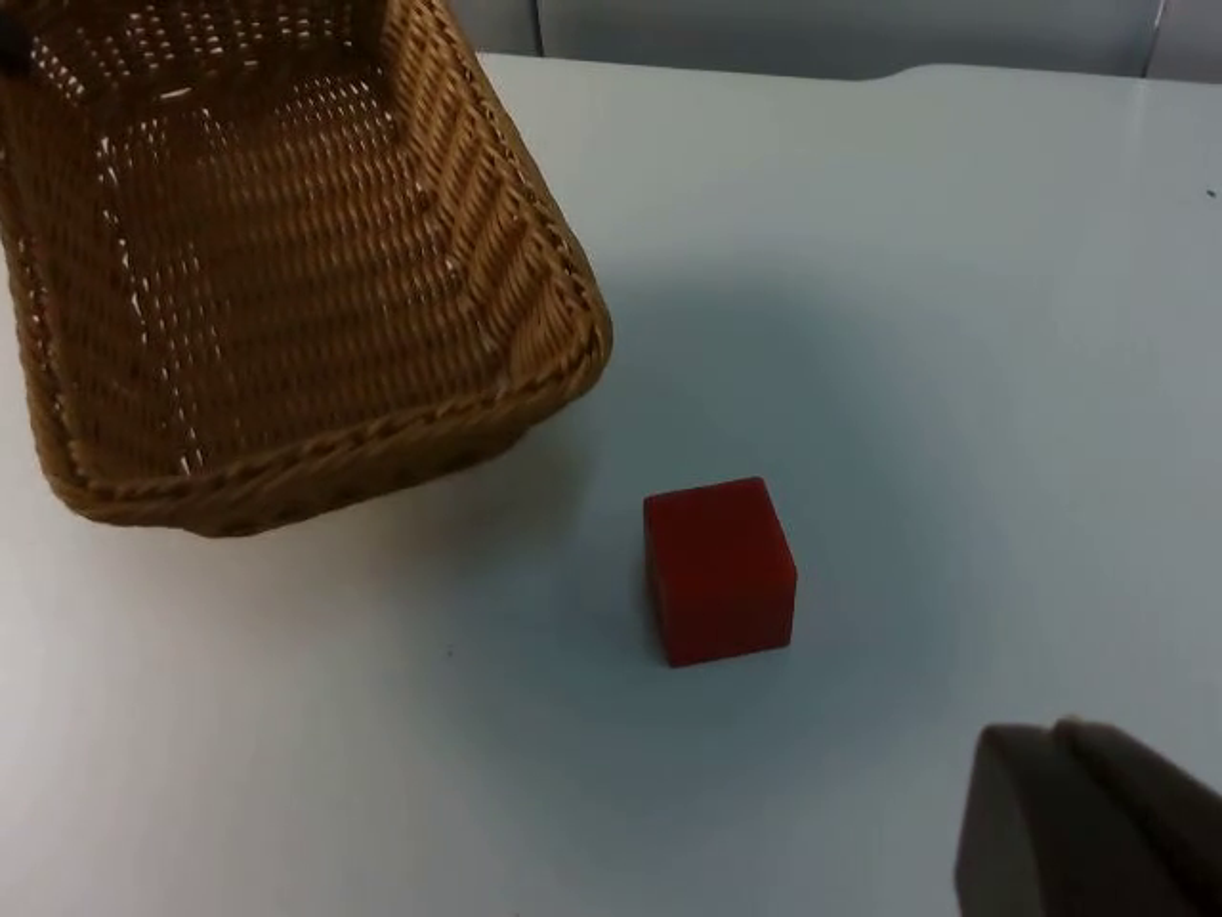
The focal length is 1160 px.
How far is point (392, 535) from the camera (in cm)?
52.0
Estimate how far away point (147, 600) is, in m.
0.51
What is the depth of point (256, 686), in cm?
47.3
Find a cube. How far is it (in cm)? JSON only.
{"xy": [722, 574], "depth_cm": 43.0}
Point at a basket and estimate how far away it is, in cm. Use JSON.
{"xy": [302, 281], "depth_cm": 57.9}
